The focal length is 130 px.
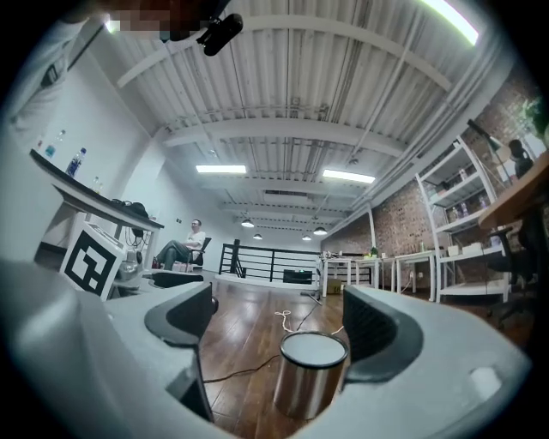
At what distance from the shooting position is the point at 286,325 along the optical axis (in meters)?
1.013

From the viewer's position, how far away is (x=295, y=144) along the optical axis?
2.497 metres

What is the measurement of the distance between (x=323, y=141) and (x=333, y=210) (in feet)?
11.339

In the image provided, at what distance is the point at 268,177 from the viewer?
3636mm

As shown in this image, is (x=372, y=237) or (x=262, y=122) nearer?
(x=262, y=122)

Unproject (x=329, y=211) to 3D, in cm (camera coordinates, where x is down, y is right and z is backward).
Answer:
(-38.1, 226.2, -524.9)

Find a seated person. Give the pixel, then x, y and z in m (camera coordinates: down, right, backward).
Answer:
[182,245], at (0.431, -1.600, -1.895)

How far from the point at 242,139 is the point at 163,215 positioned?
2.518 metres

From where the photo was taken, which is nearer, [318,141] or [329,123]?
[329,123]

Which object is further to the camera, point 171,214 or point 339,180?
point 339,180

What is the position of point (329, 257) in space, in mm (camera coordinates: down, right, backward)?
(744, 1060, -2414)

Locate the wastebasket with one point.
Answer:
[310,373]

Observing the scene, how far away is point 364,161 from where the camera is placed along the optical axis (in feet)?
8.547

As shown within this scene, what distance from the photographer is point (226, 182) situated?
3.682 metres

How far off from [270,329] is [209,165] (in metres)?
2.904

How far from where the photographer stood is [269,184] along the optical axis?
12.016 ft

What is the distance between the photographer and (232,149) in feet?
8.870

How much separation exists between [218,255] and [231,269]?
161.2 centimetres

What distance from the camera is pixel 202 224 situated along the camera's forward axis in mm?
4119
